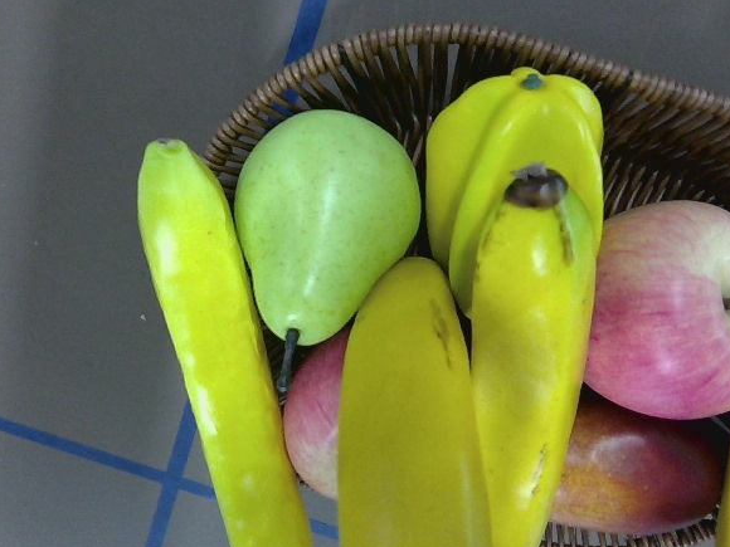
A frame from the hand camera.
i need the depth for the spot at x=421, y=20 24 cm.
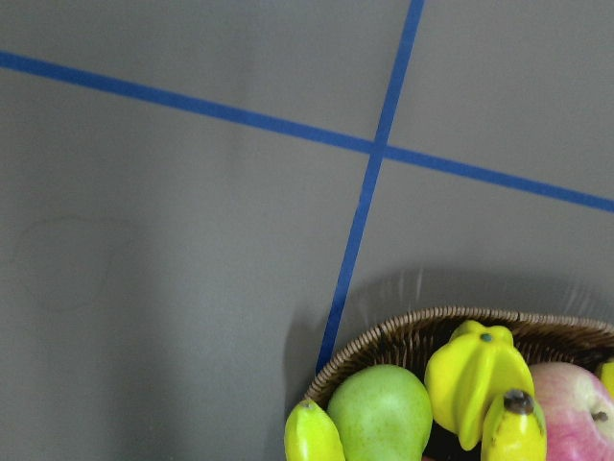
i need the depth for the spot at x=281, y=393 34 cm.
